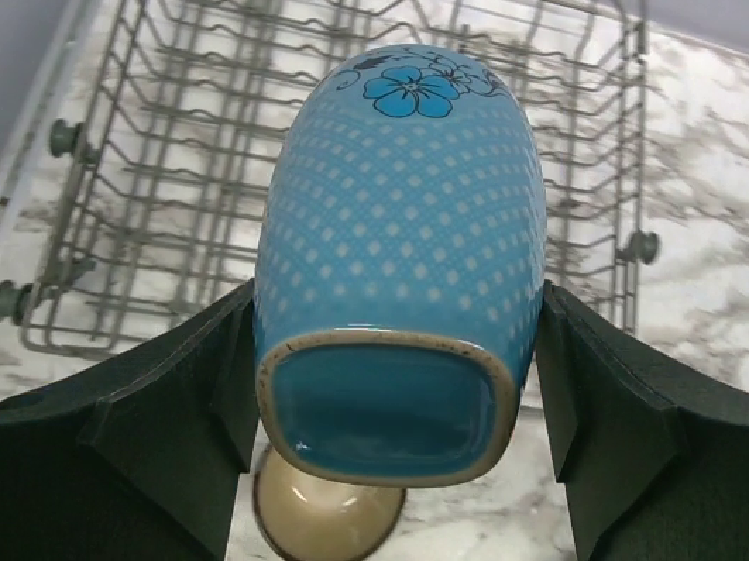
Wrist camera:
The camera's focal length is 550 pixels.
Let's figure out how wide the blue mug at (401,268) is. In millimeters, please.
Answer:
~64 millimeters
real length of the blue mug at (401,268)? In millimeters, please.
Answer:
~115 millimeters
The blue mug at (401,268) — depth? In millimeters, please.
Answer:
~106 millimeters
